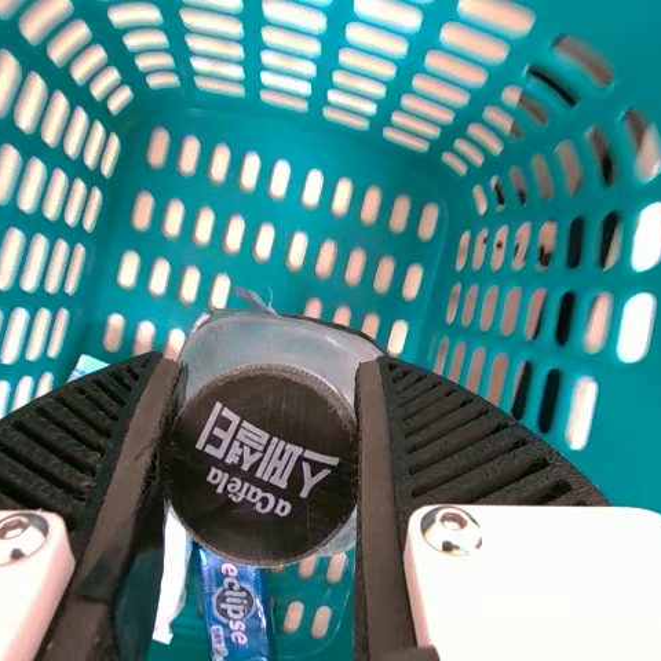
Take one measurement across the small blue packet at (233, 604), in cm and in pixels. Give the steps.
True size ≈ 3.7 cm
Edge pixels: (203, 606), (267, 602)
Size in the image = √((267 - 203)² + (606 - 602)²) = 64 px
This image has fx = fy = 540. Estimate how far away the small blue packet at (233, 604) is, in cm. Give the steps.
Distance from the camera = focal length × true size / size in the image = 540 × 3.7 / 64 = 31.2 cm
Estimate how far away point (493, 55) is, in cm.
20.0
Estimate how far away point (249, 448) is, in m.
0.104
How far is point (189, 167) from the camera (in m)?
0.310
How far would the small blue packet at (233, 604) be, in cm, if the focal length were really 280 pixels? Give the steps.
Distance from the camera = focal length × true size / size in the image = 280 × 3.7 / 64 = 16.2 cm
